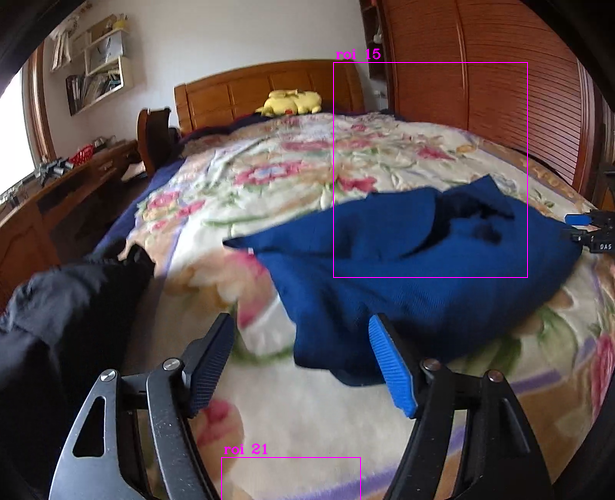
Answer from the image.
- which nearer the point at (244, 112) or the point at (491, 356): The point at (491, 356).
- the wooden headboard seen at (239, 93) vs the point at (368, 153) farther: The wooden headboard seen at (239, 93).
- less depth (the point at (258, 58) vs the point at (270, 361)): The point at (270, 361).
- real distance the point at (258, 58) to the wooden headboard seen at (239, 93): 34.1 centimeters.
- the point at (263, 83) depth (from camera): 136.0 centimeters.
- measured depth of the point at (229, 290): 26.6 centimeters.
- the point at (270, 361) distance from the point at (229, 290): 10.6 centimeters.
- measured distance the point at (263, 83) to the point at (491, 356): 186.3 centimeters.
